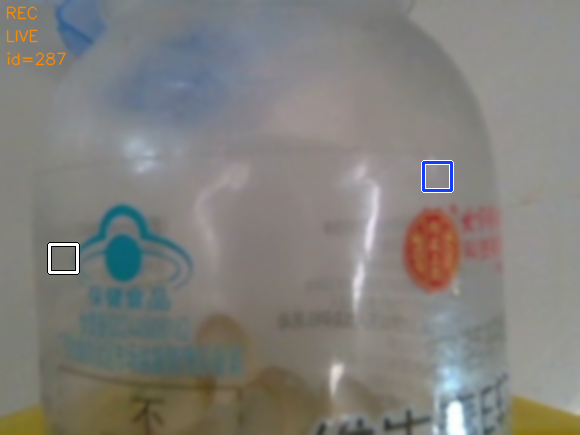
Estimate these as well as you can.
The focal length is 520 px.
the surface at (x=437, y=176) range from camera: 6.0 centimeters
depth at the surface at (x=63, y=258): 6.0 centimeters
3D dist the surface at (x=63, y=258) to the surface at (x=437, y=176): 4.4 centimeters
